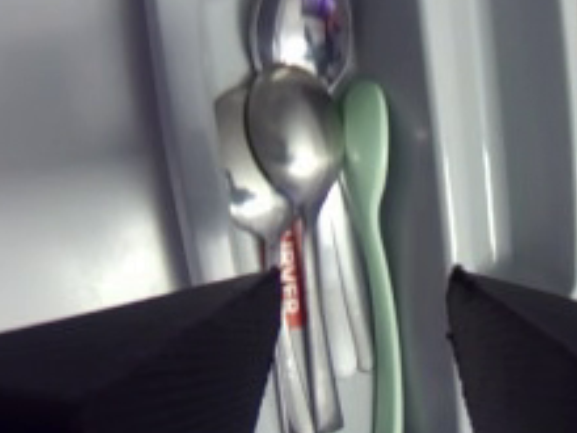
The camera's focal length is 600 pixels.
Tell me which of point (386, 45) and point (567, 276) sits nearer to the lens.

point (386, 45)

What's farther from the viewpoint: point (53, 51) or point (502, 22)?

point (502, 22)

Point (43, 271) — depth in metres? Digits only.

0.160

I want the one farther from the camera, point (486, 394) or point (14, 35).

point (14, 35)

